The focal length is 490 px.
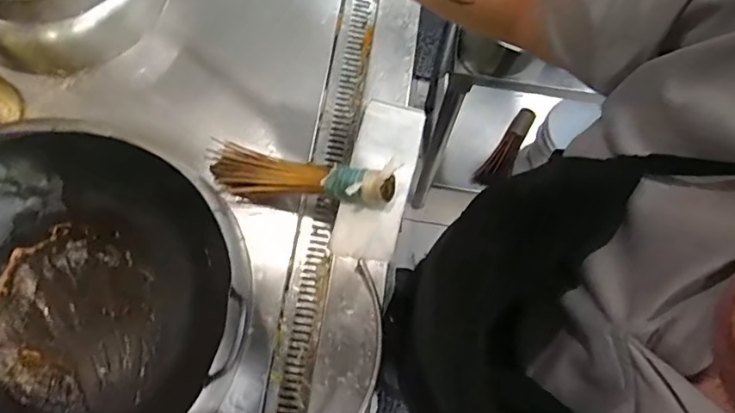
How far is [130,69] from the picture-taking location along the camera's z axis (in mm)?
928

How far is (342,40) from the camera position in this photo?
90.6 cm

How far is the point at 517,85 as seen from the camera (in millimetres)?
786

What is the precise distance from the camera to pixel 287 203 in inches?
31.54

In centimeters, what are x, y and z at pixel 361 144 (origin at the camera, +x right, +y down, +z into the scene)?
(-0.9, -9.5, 75.3)

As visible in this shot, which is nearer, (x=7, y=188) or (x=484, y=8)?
(x=484, y=8)

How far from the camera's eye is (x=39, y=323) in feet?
2.125

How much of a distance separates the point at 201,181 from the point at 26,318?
289 mm

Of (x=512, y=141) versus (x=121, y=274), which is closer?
(x=121, y=274)

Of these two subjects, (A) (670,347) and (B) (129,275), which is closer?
(A) (670,347)

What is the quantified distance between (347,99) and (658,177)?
25.59 inches

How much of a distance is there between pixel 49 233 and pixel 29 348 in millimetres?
153

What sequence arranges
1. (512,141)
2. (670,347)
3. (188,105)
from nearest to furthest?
1. (670,347)
2. (188,105)
3. (512,141)

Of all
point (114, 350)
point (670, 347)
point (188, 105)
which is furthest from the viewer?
point (188, 105)

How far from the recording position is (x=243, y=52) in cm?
104.2

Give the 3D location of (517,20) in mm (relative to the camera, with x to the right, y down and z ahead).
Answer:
(133, -165, 433)

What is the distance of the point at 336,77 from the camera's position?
867mm

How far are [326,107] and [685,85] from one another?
64.6 cm

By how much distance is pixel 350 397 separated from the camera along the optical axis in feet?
2.135

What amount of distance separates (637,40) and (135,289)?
640 mm

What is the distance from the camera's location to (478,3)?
435 mm

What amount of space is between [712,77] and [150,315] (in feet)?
2.121

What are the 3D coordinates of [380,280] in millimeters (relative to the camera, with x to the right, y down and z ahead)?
(19, 103, 681)
